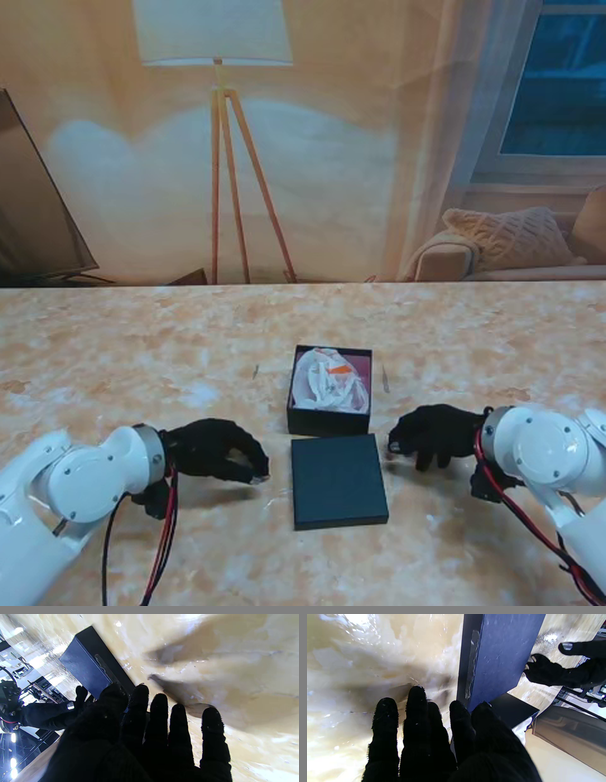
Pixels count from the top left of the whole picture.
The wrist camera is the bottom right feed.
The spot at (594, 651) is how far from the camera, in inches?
The camera is 7.9 inches from the spot at (594, 651).
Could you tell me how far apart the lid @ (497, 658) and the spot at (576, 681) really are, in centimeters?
Estimated: 17.5 centimeters.
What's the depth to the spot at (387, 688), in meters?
The camera is 0.118 meters from the spot at (387, 688).
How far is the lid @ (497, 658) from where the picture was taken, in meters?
0.153 meters.
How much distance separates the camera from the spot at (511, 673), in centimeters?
It's roughly 19.8 centimeters from the lens.
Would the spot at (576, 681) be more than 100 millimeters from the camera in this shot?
yes
